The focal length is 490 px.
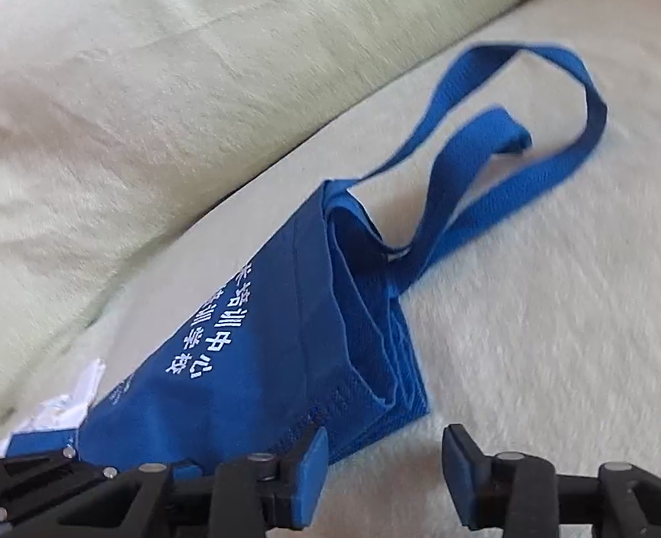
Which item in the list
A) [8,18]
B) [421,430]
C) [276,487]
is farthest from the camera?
[8,18]

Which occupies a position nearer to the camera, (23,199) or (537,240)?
(537,240)

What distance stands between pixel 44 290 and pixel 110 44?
1.215ft

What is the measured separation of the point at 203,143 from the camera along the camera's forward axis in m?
0.56

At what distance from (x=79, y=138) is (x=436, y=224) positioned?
51.0cm

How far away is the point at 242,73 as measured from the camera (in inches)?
20.45

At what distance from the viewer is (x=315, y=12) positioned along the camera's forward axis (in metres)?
0.49

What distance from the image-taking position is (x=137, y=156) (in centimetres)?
56.2

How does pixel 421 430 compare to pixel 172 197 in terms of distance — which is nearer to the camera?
pixel 421 430

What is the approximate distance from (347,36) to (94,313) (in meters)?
0.52

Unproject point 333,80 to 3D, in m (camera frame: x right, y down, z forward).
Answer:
(-0.001, -0.213, 0.530)

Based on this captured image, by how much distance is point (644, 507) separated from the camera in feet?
0.22

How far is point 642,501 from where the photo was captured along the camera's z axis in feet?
0.22

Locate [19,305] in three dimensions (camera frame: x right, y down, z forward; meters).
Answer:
(-0.487, 0.043, 0.656)

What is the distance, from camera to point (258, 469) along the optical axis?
0.09m

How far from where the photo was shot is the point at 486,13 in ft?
1.60

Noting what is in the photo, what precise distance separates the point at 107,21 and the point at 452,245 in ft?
1.59

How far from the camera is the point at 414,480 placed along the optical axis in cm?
15.7

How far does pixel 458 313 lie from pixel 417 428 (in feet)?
0.17

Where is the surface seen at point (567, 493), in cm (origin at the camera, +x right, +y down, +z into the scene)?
(4.5, 4.3, 7.9)

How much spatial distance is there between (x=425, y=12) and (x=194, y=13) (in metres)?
0.25

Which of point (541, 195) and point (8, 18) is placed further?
point (8, 18)

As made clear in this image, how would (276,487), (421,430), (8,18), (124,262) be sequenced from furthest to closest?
(124,262), (8,18), (421,430), (276,487)
